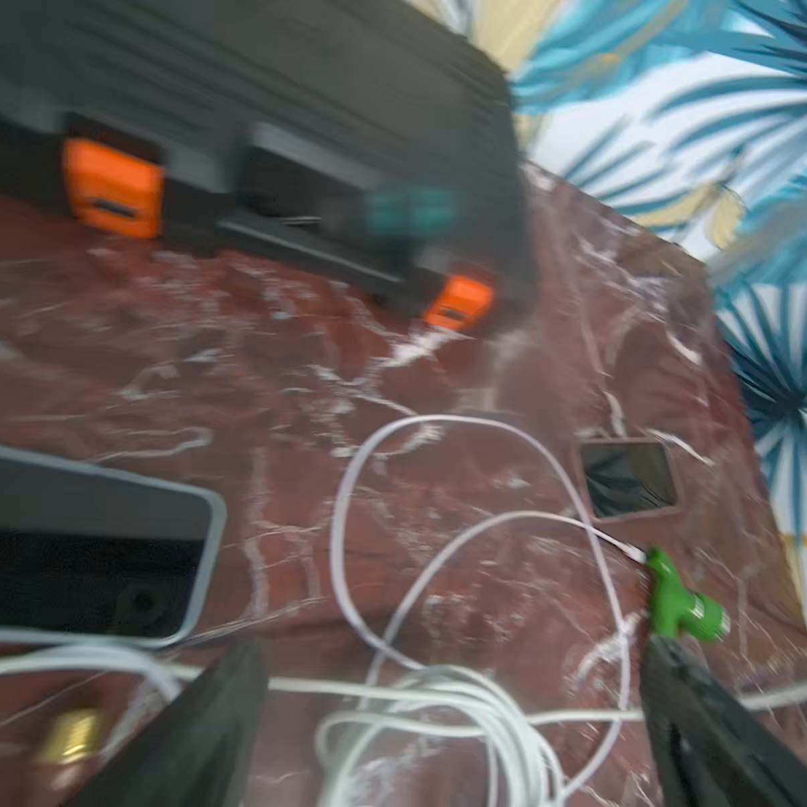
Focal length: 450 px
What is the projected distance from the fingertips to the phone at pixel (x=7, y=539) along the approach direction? 100mm along the approach axis.
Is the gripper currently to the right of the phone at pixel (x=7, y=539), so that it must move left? Yes.
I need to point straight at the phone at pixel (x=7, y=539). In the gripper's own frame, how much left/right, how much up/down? The gripper should go 208mm left and 62mm down.
